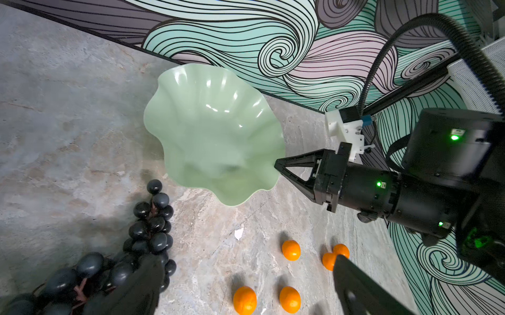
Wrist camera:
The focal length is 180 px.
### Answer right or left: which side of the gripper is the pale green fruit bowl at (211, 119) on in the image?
Left.

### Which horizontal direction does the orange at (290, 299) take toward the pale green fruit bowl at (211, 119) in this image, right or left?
Left.

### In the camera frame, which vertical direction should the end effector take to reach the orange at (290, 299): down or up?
Down.

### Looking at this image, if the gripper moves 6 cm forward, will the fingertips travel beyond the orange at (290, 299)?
No.

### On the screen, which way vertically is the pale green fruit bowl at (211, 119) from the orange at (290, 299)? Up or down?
Up.

